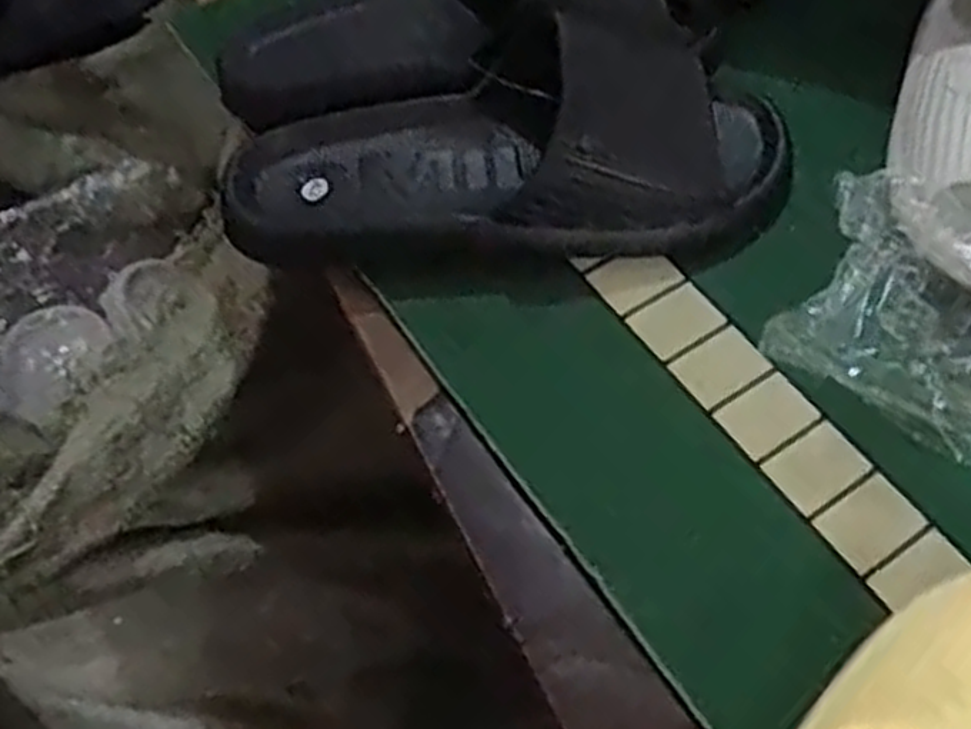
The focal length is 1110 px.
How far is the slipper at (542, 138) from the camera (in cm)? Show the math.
Edges: (230, 160), (793, 160)
Physical size across the line of sight: about 26.5 cm
Apparent size = 793 - 230 = 563 px
Distance from the camera = focal length * physical size / apparent size = 1110 * 26.5 / 563 = 52.2 cm
